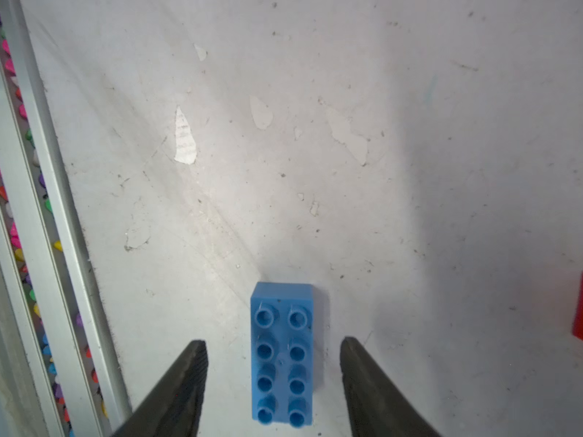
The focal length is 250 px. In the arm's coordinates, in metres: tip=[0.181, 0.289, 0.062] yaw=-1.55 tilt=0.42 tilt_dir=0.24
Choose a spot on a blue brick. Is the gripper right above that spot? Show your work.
Blue brick: pixel (281, 302)
Going straight down, the gripper lands at: (278, 318)
Error right in the image ≈ 0.001 m
Error up in the image ≈ 0.007 m
Image right, in the arm's axes = (cos(yaw), sin(yaw)) = (cos(-1.55), sin(-1.55)) = (0.021, -1.000)
Image up, in the arm's axes = (-sin(yaw), cos(yaw)) = (1.000, 0.021)
Move = error right * image right + error up * image up = 0.001 * (0.021, -1.000) + 0.007 * (1.000, 0.021) = (0.007, -0.001) m
Goal = tip + move = (0.181, 0.289) + (0.007, -0.001) = (0.188, 0.288) m
Length of the move = sqrt(0.007^2 + (-0.001)^2) = 0.007 m
Lined up (within 0.02 m)? 0.007 < 0.02, so yes
